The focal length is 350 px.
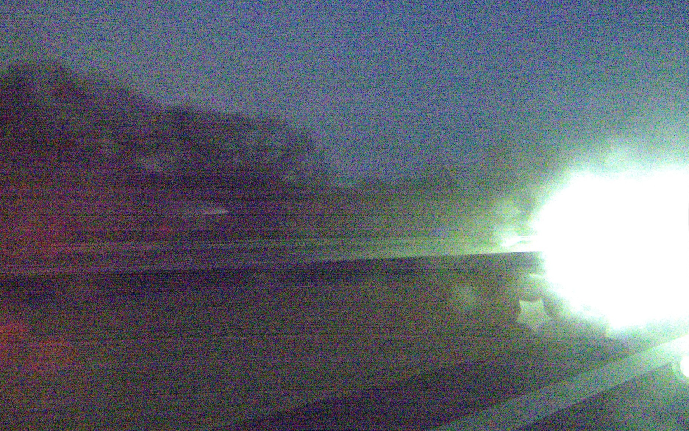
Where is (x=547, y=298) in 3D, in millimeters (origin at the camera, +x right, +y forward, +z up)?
(2883, 5084, -1111)

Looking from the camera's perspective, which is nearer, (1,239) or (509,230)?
(1,239)

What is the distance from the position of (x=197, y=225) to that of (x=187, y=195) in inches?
86.5

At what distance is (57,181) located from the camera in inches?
846

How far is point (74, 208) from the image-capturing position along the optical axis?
21882mm

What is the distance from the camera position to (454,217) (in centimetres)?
3906

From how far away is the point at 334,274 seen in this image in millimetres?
5588

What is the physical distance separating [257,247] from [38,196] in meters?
13.2

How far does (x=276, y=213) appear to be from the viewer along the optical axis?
2862 cm

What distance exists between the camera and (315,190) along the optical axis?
3055 centimetres

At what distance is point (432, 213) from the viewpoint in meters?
37.6

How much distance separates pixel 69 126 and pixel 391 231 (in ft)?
103

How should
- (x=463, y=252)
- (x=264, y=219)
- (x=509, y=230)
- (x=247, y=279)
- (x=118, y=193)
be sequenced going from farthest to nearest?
(x=509, y=230), (x=264, y=219), (x=118, y=193), (x=463, y=252), (x=247, y=279)

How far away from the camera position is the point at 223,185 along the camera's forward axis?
1028 inches

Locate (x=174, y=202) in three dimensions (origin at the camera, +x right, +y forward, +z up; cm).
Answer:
(-1205, 2463, 108)

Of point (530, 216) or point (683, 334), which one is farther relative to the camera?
point (530, 216)

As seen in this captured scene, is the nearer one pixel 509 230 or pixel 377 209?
pixel 377 209

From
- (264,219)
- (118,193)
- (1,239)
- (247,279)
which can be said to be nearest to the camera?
(247,279)

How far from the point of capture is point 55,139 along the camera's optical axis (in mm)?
28454

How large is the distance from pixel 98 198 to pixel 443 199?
3049 cm

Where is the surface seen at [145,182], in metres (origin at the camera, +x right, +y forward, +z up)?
(-13.49, 23.65, 2.31)

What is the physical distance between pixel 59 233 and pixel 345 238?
62.6ft

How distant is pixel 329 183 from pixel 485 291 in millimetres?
27223
